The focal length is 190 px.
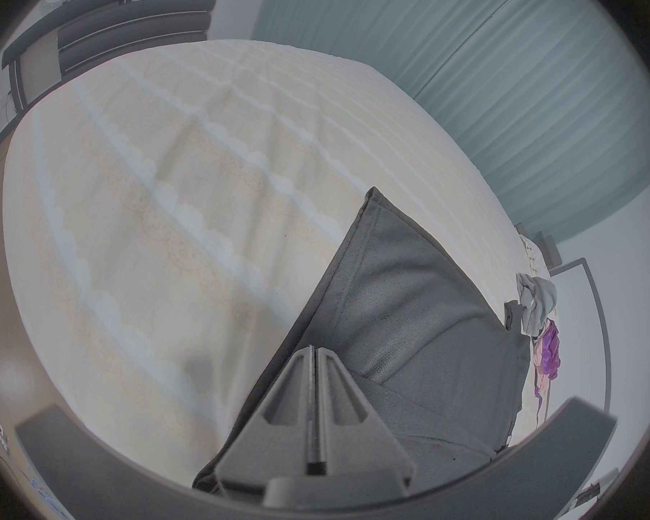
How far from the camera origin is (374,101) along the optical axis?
38.4 cm

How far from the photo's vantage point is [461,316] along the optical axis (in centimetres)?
19.9

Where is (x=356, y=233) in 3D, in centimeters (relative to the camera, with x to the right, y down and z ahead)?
(2.8, -2.3, 16.6)

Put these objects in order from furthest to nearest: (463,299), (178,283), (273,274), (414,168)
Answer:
(414,168) > (463,299) > (273,274) > (178,283)

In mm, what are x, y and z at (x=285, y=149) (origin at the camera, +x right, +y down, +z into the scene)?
(-38, -109, 168)

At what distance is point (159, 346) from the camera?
0.248 ft

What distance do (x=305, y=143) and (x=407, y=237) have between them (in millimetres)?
151

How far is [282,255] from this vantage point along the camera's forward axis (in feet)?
0.426

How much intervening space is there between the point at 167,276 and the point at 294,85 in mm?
339

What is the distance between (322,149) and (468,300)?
26.8 centimetres

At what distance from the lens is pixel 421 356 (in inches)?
5.94

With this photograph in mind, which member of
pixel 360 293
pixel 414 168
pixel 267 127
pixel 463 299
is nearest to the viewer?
pixel 360 293

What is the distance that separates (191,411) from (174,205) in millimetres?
129

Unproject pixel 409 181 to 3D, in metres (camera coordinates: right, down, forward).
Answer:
(0.133, -0.121, 0.267)

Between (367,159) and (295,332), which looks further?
(367,159)

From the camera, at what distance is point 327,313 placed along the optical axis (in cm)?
12.6

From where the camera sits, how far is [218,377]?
8.6cm

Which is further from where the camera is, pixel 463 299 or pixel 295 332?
pixel 463 299

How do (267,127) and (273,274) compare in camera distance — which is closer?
(273,274)

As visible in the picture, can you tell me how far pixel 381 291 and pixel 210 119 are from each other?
22.9 cm

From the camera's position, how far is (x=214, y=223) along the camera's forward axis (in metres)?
0.113

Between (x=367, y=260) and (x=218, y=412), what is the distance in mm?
151

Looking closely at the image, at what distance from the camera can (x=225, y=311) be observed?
0.100 metres
